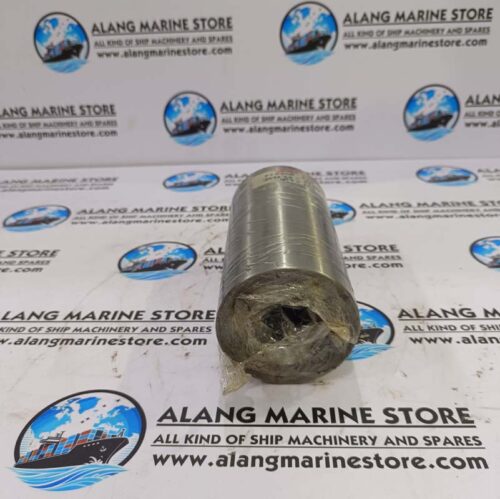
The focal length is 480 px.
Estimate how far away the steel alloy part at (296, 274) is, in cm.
38.6
